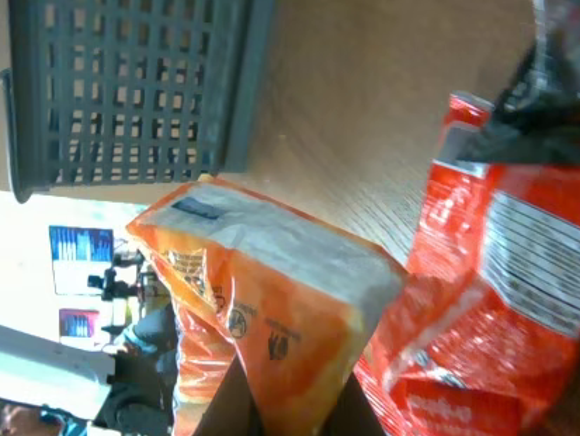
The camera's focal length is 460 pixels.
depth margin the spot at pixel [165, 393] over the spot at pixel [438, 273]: 36.0 cm
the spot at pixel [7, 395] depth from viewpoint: 49.2 cm
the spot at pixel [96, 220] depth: 264.8 cm
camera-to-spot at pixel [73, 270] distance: 253.2 cm
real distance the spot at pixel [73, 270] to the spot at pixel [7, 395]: 223.1 cm
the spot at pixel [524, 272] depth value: 14.6 cm
